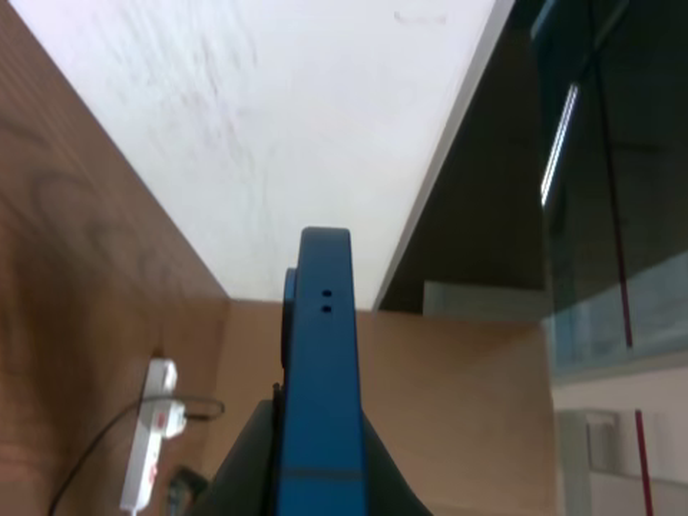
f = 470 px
Along the viewing direction, how far away is point (x=452, y=374)?
A. 1070 millimeters B. 1726 millimeters
A.
Along the viewing direction, how far away is point (x=635, y=260)?
A. 11148 millimeters B. 2764 millimeters C. 5551 millimeters
B.
Along the viewing direction, how far away is point (x=442, y=257)?
A. 1164 millimeters B. 746 millimeters C. 1817 millimeters D. 2837 millimeters
A.
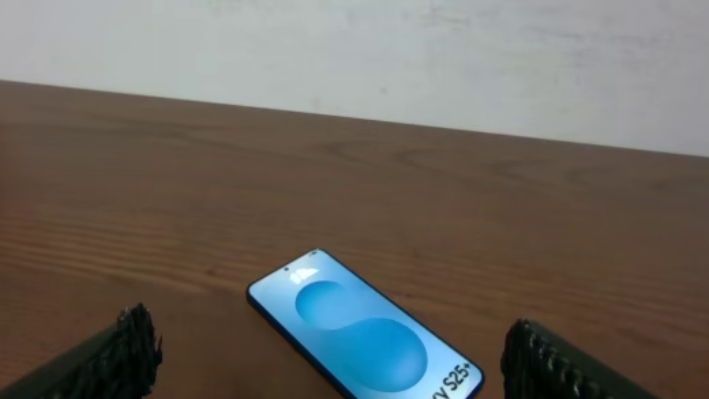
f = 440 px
Along the viewing direction, how far away is point (x=483, y=94)?
A. 595 millimeters B. 5324 millimeters C. 2564 millimeters D. 1235 millimeters
A.
Along the viewing direction, how far away is point (x=355, y=353)?
A. 281 millimeters B. 132 millimeters
A.
Along the viewing direction, how far away is point (x=676, y=330)?
A. 346 millimeters B. 755 millimeters
A.
